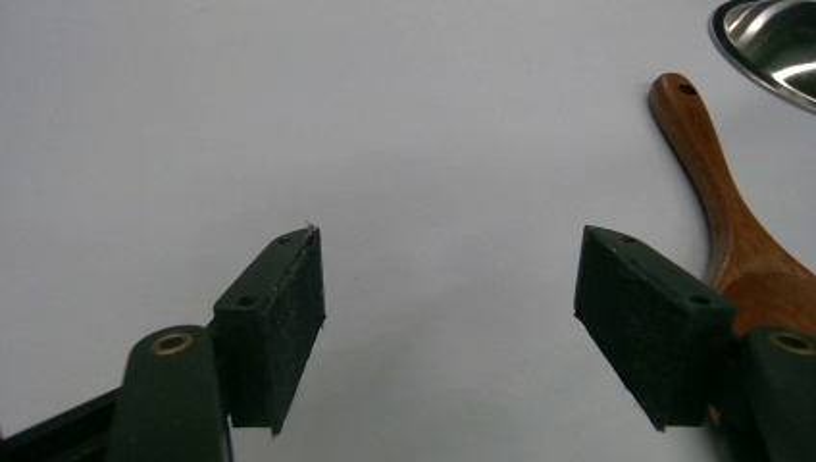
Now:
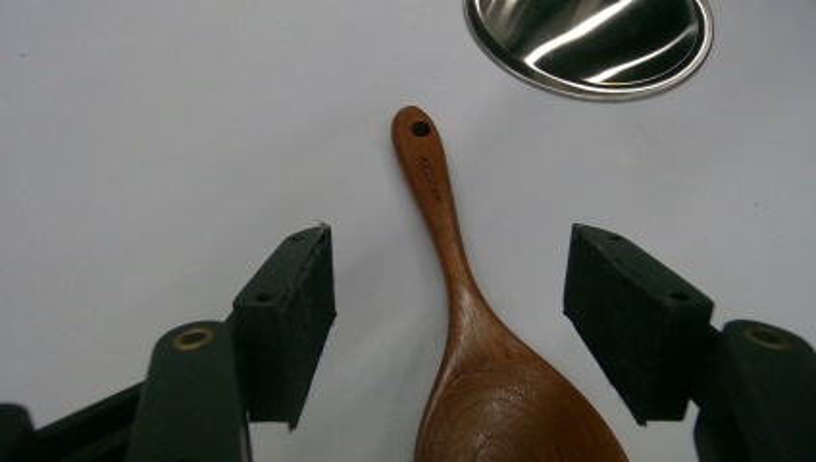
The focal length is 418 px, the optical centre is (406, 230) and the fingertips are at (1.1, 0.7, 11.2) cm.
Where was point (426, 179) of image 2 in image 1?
[696, 124]
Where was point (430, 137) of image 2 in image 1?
[695, 97]
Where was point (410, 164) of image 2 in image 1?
[680, 111]
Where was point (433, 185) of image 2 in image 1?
[704, 129]
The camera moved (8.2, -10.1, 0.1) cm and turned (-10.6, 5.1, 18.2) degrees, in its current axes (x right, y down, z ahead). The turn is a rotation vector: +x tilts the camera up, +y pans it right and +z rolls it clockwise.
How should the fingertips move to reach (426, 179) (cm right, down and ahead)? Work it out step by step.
Same point in image 1: (696, 124)
Lens distortion: small
With the camera's turn undone = (696, 124) rotated by (10.6, -5.1, -18.2) degrees = (606, -39)
Shift in y = -39 − 179 = -218 px
Pixels from centre = -39 − 230 = -269 px
Depth = (focal length × move down − pixels from centre × move ahead) ÷ shift = (418 × (-10.1) − (-269) × 0.1) ÷ (-218) = (-4221.8 − (-26.9)) ÷ (-218) = -4194.9 ÷ (-218) = 19.2 cm
Right of the camera = (x − centre x) × depth ÷ focal length = (426 − 406) × 19.2 ÷ 418 = 0.9 cm
Down from the camera = (y − centre y) × depth ÷ focal length = (179 − 230) × 19.2 ÷ 418 = -2.3 cm
Offset = (right, down, depth) − fingertips = (0.9, -2.3, 19.2) − (1.1, 0.7, 11.2) = (-0.2, -3.0, 8.0) cm
Between the fingers? no
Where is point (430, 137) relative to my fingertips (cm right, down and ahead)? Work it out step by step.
Same point in image 1: (695, 97)
Lens distortion: small
With the camera's turn undone = (695, 97) rotated by (10.6, -5.1, -18.2) degrees = (599, -69)
Shift in y = -69 − 137 = -206 px
Pixels from centre = -69 − 230 = -299 px
Depth = (focal length × move down − pixels from centre × move ahead) ÷ shift = (418 × (-10.1) − (-299) × 0.1) ÷ (-206) = (-4221.8 − (-29.9)) ÷ (-206) = -4191.9 ÷ (-206) = 20.3 cm
Right of the camera = (x − centre x) × depth ÷ focal length = (430 − 406) × 20.3 ÷ 418 = 1.2 cm
Down from the camera = (y − centre y) × depth ÷ focal length = (137 − 230) × 20.3 ÷ 418 = -4.5 cm
Offset = (right, down, depth) − fingertips = (1.2, -4.5, 20.3) − (1.1, 0.7, 11.2) = (0.1, -5.2, 9.1) cm
Between the fingers? no
